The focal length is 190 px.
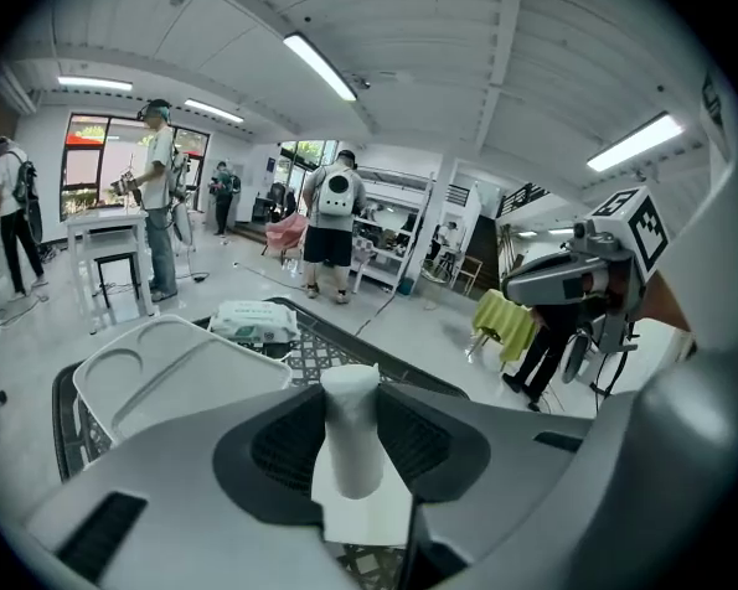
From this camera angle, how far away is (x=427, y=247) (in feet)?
10.45

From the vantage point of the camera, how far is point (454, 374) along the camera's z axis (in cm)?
161.2

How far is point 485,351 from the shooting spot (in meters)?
2.19

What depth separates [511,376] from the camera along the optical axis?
174.0 centimetres

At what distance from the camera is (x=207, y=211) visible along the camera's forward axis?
3.53m

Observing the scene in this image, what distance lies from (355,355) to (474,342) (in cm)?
241.3

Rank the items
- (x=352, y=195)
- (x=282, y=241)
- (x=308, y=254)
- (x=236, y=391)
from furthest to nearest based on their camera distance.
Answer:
(x=282, y=241)
(x=308, y=254)
(x=352, y=195)
(x=236, y=391)

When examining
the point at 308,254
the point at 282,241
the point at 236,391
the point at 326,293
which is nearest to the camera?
the point at 236,391

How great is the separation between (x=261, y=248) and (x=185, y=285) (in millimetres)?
2204

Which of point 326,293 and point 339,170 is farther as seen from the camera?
point 326,293

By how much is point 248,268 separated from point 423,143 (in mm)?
3589

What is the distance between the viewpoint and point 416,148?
280.8 centimetres

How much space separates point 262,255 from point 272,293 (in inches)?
58.80

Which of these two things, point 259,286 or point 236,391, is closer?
point 236,391

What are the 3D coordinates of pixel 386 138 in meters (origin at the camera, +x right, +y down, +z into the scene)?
(0.371, -2.936, 2.900)

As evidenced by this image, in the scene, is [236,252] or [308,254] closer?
[308,254]

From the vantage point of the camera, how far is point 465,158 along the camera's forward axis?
8.494ft

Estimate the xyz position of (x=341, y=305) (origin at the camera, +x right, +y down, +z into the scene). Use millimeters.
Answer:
(-327, 128, 2224)

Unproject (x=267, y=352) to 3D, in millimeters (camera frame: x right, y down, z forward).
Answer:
(-222, 128, 369)

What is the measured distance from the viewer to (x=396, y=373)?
441 mm

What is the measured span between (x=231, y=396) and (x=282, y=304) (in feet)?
1.32

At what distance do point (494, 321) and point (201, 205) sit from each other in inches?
253.31

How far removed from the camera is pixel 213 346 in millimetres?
224
